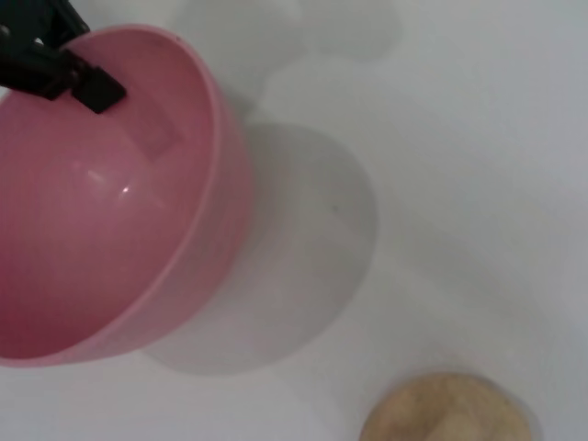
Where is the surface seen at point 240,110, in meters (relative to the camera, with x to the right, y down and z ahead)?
(-0.037, -0.069, 0.343)

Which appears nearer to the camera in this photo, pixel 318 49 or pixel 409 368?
pixel 409 368

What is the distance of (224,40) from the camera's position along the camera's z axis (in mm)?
377

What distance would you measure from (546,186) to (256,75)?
0.185m

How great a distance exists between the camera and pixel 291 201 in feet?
0.988

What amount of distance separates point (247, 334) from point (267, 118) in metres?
0.133

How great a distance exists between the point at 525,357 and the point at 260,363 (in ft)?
0.384

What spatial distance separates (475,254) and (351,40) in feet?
0.534

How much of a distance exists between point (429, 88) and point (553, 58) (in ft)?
0.213

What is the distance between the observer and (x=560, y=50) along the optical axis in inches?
11.80

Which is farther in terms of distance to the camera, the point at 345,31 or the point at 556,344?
the point at 345,31

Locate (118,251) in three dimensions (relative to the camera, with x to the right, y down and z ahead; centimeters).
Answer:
(-9.9, 1.6, 30.3)

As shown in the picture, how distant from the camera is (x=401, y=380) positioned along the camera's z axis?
244 mm

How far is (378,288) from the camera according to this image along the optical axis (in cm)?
26.4

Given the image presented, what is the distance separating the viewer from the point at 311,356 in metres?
0.259

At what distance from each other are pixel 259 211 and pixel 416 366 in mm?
116

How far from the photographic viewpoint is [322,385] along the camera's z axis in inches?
9.93

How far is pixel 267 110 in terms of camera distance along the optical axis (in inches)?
13.27

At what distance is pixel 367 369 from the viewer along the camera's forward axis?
0.250m

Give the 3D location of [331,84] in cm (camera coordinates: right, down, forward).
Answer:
(1.9, -8.3, 33.4)
